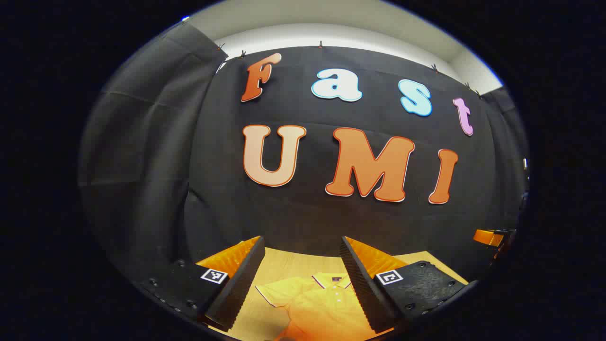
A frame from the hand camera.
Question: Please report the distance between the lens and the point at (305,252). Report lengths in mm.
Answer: 685mm

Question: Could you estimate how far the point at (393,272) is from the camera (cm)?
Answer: 6.4cm

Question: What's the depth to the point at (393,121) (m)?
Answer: 0.542m

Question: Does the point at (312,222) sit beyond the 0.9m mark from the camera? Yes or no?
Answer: No

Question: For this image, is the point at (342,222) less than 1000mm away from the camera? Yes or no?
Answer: Yes

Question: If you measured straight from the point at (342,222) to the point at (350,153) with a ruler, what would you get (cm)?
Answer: 34.5cm

